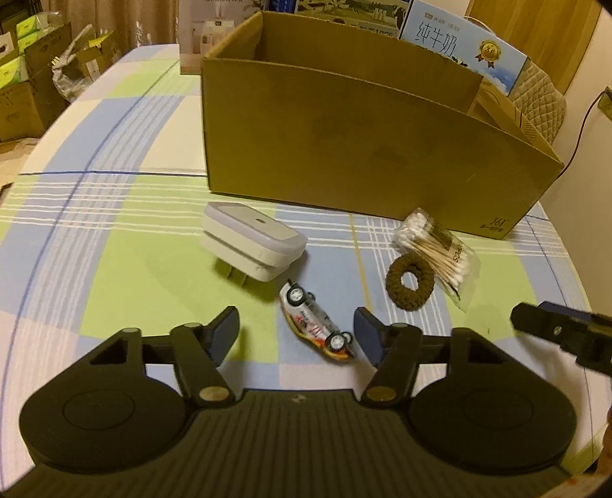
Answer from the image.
Q1. How far away does the bench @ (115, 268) sit from the point where this was shot?
A) 72.0 cm B) 140.2 cm C) 19.0 cm D) 37.0 cm
A1. C

Q2. How far away does the white plug sit from the point where this was shot?
A) 16.2 cm B) 10.7 cm C) 7.0 cm D) 24.5 cm
A2. A

Q3. How far away does the toy car sit from the point where this was shot?
A) 32.2 cm B) 8.7 cm C) 62.1 cm D) 16.7 cm
A3. D

Q4. How far away does the cardboard box sit from the point where this was shot?
A) 120.6 cm B) 20.4 cm C) 36.9 cm D) 66.7 cm
A4. B

Q5. Set the gripper width for the toy car: how wide is it?
A) 1.1 cm B) 2.3 cm C) 4.9 cm D) 0.5 cm
A5. B

Q6. Give the 3D distance separating the white plug @ (252, 241) and the bench.
A) 57.8 cm B) 5.6 cm C) 26.6 cm D) 12.2 cm
A6. D

Q7. So how long's the toy car?
A) 6.2 cm B) 11.7 cm C) 22.2 cm
A7. A

